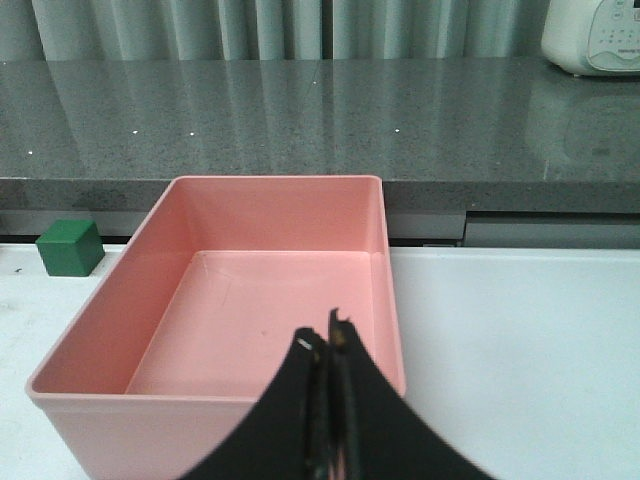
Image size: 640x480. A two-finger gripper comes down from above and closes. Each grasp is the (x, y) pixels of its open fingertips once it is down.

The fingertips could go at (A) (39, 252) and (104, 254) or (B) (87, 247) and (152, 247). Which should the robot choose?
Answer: A

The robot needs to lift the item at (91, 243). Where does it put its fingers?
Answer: [[37, 257], [100, 255]]

